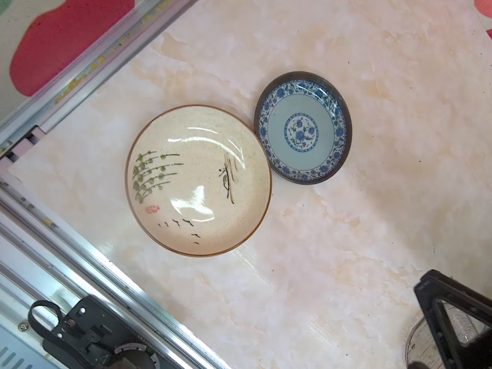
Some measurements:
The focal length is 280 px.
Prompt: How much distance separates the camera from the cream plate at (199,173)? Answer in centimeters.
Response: 38.5 centimeters

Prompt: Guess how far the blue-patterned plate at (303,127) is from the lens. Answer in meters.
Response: 0.424 meters

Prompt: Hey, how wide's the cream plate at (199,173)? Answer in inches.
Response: 7.1 inches

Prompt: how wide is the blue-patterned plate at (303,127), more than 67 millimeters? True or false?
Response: true

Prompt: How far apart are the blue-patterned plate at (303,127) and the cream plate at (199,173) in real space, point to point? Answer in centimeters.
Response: 16.6 centimeters

